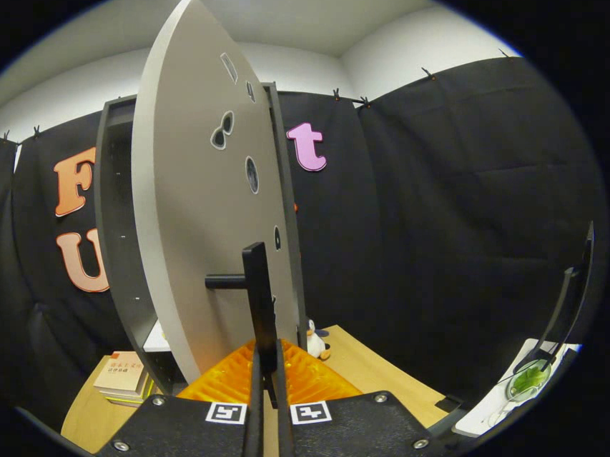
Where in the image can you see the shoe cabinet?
(113, 228)

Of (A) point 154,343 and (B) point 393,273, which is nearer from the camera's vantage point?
(A) point 154,343

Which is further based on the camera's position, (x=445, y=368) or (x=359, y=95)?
(x=359, y=95)

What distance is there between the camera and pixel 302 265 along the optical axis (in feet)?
3.432

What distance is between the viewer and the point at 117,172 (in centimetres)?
39.5

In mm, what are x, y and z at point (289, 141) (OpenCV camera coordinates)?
(-57, -470, 1026)

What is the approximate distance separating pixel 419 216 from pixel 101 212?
3.867 feet

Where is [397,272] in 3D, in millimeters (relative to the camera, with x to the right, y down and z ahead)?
(493, 253, 1152)

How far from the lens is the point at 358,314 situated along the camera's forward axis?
115.2 cm

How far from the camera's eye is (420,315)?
1030 mm

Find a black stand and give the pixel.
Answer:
(562, 313)

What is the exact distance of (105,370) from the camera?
15.63 inches

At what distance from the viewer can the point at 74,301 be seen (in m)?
0.570

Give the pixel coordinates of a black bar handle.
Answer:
(259, 292)

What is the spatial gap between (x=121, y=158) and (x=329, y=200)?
0.872 meters

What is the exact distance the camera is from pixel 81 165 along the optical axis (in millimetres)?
591

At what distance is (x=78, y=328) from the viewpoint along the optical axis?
0.562 meters

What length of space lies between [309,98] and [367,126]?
364mm

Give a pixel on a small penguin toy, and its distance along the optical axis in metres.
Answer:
(315, 342), 0.712 metres

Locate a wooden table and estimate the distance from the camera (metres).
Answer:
(376, 378), 0.573 metres

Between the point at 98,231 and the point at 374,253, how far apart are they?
3.774 feet

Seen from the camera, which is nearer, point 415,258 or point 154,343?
point 154,343
